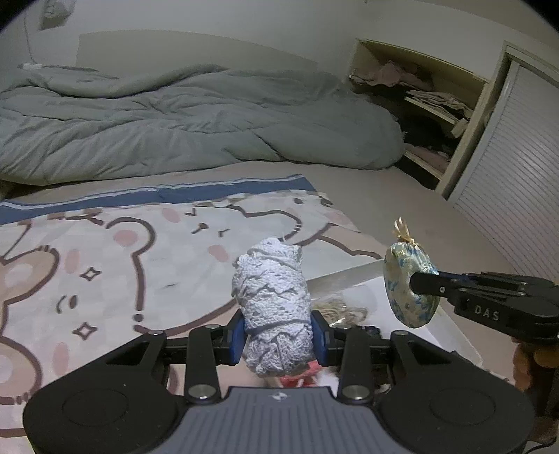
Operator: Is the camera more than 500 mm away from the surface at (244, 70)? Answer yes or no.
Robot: Yes
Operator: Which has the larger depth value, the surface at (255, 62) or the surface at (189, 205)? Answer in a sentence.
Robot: Comparing the surface at (189, 205) and the surface at (255, 62), the more distant object is the surface at (255, 62).
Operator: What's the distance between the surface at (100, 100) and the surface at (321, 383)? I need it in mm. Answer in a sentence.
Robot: Measured in 3D, the distance from the surface at (100, 100) to the surface at (321, 383) is 949 mm.
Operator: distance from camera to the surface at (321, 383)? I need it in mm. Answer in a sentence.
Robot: The image puts the surface at (321, 383) at a depth of 303 mm.
